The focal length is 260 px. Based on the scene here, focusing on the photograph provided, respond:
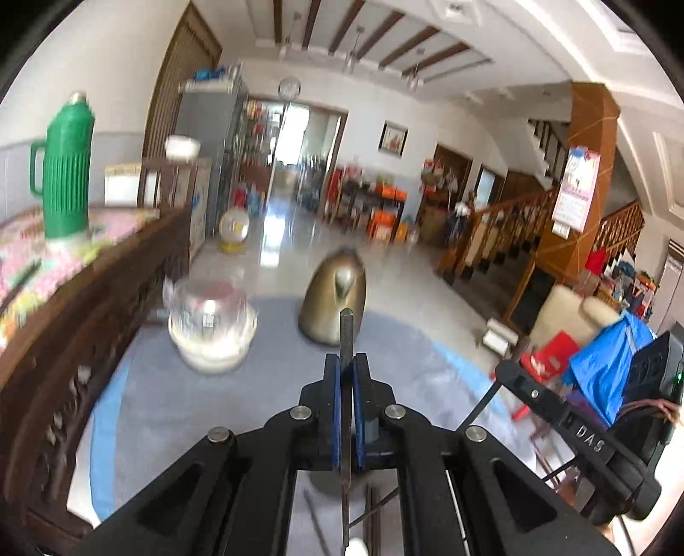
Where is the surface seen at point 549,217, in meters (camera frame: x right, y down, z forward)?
(1.768, -0.646, 1.638)

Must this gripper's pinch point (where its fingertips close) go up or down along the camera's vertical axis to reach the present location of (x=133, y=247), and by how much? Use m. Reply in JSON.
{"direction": "up", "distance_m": 0.134}

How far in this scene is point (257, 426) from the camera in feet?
1.30

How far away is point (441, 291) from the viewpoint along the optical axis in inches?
113.70

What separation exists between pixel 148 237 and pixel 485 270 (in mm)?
3490

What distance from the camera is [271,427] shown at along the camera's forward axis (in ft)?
0.23

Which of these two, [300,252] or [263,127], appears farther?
[263,127]

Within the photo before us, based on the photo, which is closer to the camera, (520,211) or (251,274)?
(251,274)

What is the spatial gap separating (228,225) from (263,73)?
306.2cm

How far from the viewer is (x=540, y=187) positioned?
379.9 cm

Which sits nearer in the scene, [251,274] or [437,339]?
[437,339]

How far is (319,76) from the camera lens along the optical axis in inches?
129.81

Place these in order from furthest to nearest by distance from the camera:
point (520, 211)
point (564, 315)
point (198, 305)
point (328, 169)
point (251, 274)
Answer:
point (328, 169) > point (520, 211) > point (251, 274) > point (564, 315) > point (198, 305)

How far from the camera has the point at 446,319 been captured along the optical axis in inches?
89.63

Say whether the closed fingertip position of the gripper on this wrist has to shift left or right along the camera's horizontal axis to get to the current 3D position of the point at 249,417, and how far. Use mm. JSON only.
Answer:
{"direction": "left", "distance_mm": 164}

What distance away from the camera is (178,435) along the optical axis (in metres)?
0.32

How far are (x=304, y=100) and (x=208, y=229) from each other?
2.84 meters

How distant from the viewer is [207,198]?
2.23 meters

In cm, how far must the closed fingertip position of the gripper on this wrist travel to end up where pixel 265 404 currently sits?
38.4

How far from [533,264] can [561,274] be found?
1.076 feet

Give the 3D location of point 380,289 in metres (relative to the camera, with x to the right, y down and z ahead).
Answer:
(0.373, -0.036, 2.531)

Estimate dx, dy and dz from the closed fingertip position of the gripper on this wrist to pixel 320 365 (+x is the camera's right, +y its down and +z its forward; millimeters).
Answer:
(-47, 131, 450)

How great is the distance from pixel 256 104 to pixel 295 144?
41.76 inches

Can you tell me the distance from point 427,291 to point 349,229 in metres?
2.13

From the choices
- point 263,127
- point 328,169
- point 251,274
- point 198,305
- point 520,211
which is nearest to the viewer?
point 198,305

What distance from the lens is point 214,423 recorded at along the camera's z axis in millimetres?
373

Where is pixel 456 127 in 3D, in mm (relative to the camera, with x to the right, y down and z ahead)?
(2270, -3283, 4077)
